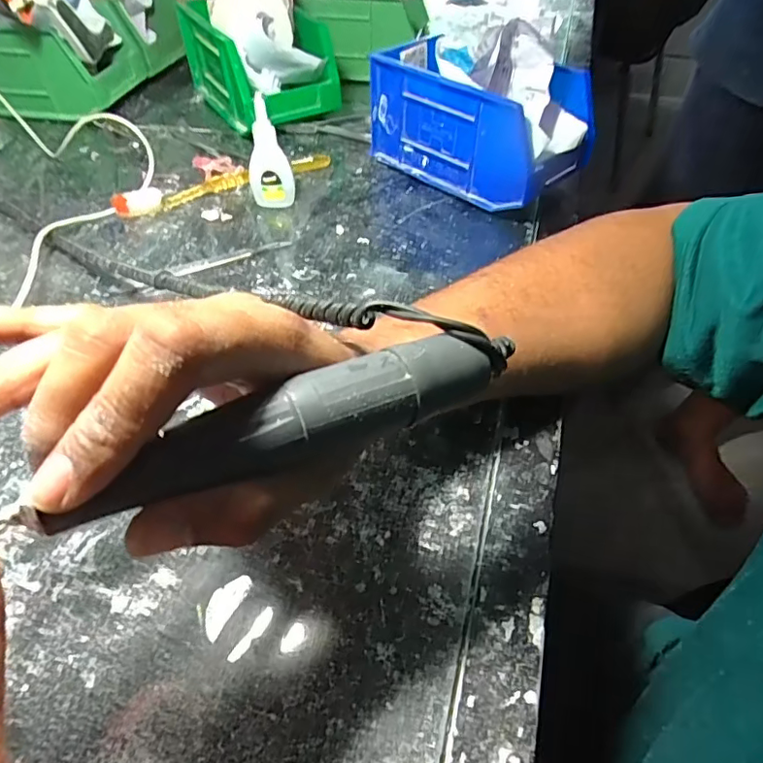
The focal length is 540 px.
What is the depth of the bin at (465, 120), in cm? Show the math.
Edges: (370, 124), (593, 124)
Real size parallel to the image plane: about 19.1 cm
Size in pixels = 593 - 370 = 223 px
Distance = focal length * real size / size in pixels = 540 * 19.1 / 223 = 46.3 cm
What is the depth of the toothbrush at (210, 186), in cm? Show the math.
Edges: (112, 208), (330, 162)
Real size parallel to the image plane: about 19.3 cm
Size in pixels = sqrt((330 - 112)^2 + (208 - 162)^2) = 223 px
Distance = focal length * real size / size in pixels = 540 * 19.3 / 223 = 46.7 cm
